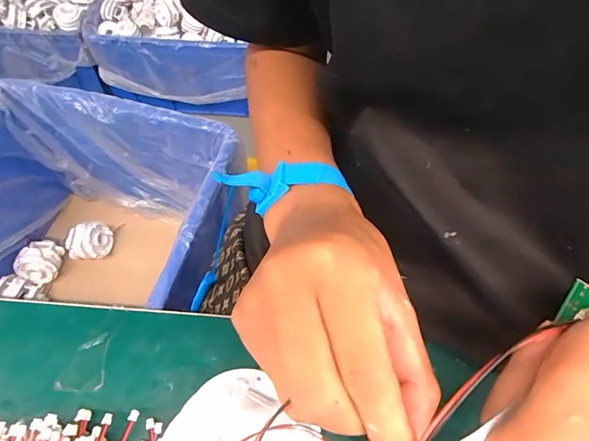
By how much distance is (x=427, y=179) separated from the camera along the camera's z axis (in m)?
0.259

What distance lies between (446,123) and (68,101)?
580mm

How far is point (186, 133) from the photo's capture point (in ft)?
1.963

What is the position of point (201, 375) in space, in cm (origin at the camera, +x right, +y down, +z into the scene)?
(-5.7, 9.5, 24.4)

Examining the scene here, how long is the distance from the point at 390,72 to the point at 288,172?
0.268 feet

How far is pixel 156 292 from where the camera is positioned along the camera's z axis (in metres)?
0.448

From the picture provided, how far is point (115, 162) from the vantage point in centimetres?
69.4

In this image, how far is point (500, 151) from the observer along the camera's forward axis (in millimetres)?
230

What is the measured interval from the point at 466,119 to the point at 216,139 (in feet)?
1.372

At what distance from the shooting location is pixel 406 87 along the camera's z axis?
0.234m

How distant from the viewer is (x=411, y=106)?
0.802 ft

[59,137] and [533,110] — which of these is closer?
[533,110]

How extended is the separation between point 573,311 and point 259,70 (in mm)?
273

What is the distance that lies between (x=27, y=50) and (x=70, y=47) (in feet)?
0.478

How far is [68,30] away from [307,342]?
1336mm

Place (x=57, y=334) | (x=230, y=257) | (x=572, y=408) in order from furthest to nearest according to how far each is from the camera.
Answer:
(x=230, y=257) > (x=57, y=334) > (x=572, y=408)

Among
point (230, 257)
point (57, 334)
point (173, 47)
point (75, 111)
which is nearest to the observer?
point (57, 334)

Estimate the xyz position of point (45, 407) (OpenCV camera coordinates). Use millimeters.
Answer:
(-145, 109, 230)

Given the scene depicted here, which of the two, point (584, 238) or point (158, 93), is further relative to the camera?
point (158, 93)

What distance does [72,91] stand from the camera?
1.972 ft

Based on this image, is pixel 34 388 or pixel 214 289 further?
pixel 214 289

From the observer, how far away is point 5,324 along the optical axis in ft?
0.840

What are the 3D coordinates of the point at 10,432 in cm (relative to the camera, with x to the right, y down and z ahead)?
(-14.7, 10.9, 20.3)
